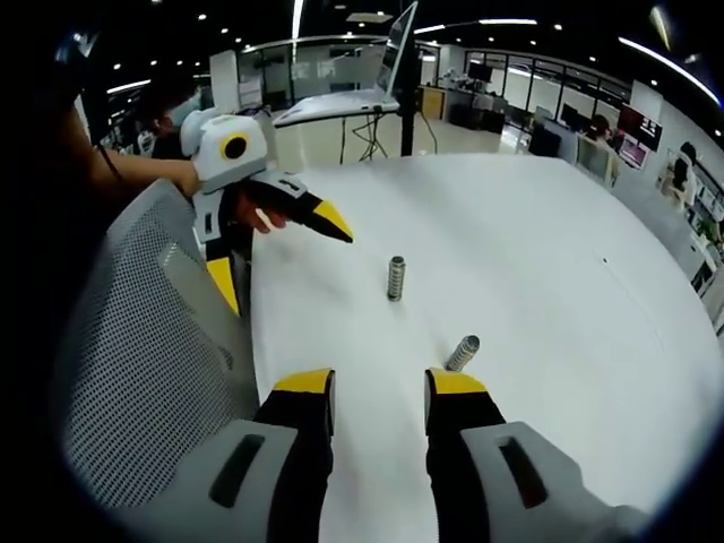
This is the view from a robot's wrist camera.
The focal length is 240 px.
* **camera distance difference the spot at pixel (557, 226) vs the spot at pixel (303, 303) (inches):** 4.4
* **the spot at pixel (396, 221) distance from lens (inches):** 14.6
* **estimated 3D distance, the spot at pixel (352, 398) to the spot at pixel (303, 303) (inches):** 4.8
